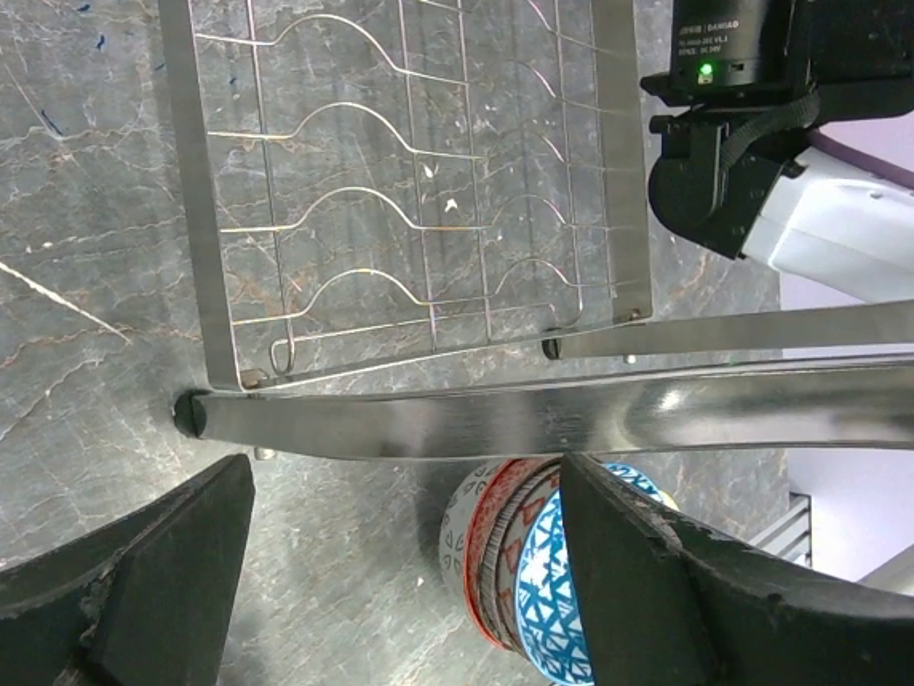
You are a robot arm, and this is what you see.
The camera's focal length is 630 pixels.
tool tip to the blue bowl at (x=550, y=627) along axis (centimeters): 1.9
lateral correction for the blue bowl at (x=550, y=627): right
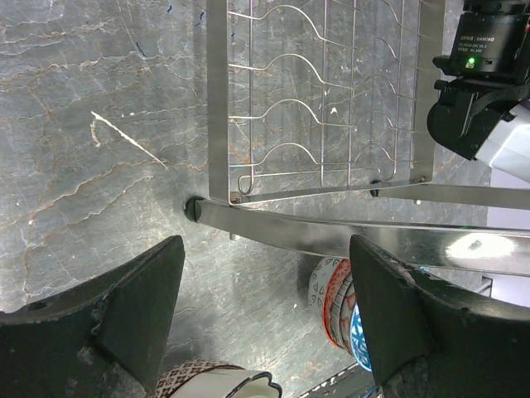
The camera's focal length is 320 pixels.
tool tip to the blue-patterned bowl at (x=354, y=340) along axis (centimeters): 0.7
lateral correction for the blue-patterned bowl at (x=354, y=340): right
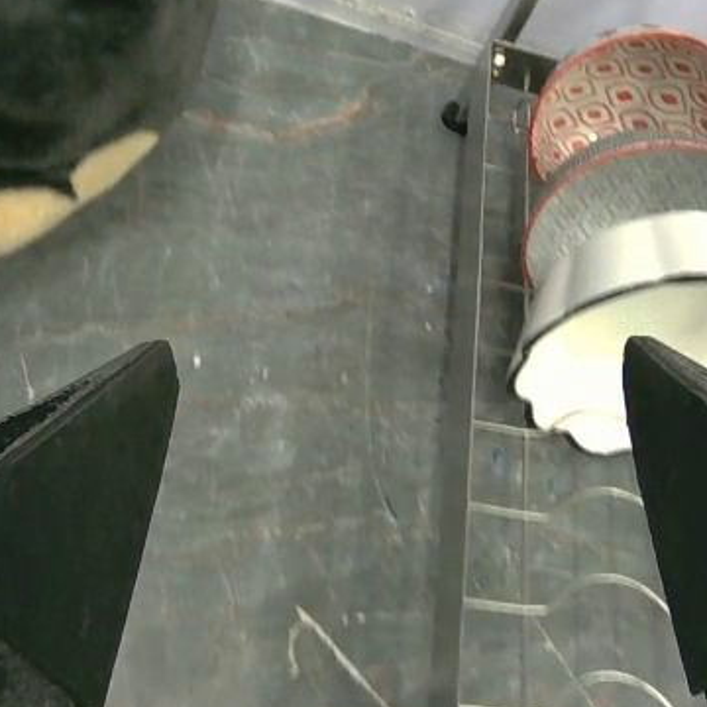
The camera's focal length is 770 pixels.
tool tip to the red-patterned bowl at (x=647, y=77) along axis (centimeters): 28.2
lateral correction for the grey hexagon-patterned bowl at (x=635, y=175): right
